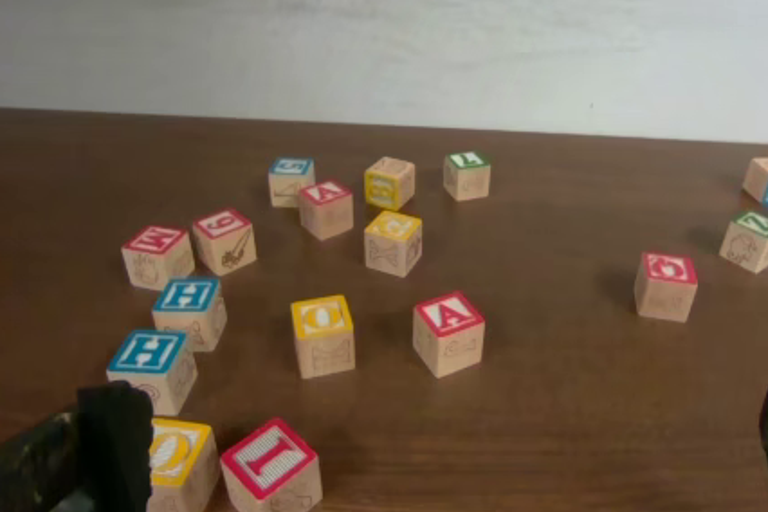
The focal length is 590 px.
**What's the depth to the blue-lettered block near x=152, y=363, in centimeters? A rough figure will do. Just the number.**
29

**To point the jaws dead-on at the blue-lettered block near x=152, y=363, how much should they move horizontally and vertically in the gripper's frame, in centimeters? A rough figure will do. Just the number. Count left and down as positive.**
(14, 13)

